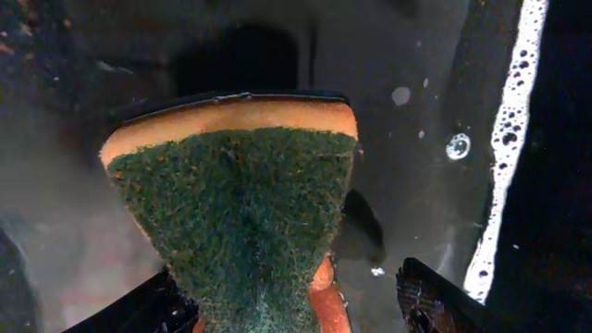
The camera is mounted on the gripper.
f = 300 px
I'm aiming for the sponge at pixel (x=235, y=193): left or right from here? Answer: Left
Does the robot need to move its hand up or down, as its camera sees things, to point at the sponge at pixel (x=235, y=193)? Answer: Up
